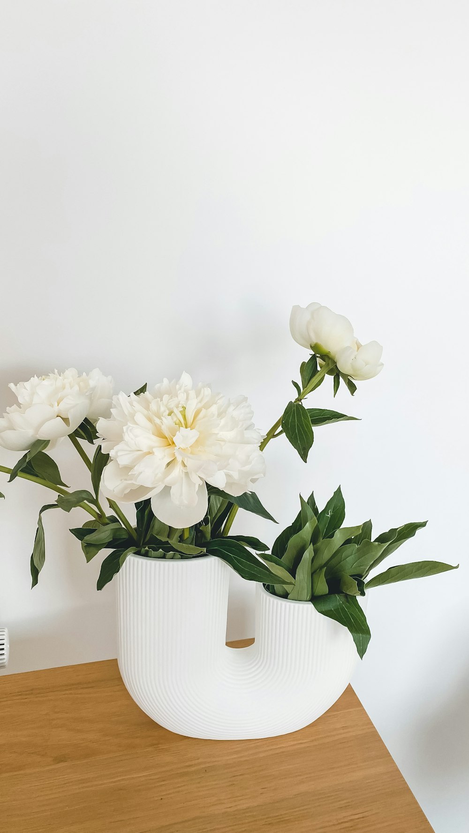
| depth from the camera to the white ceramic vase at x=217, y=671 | 24.6 inches |
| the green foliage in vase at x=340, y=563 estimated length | 6.9 inches |
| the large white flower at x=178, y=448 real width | 4.8 inches |
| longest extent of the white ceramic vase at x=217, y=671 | 8.3 inches |
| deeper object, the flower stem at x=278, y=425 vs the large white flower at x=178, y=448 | The flower stem |
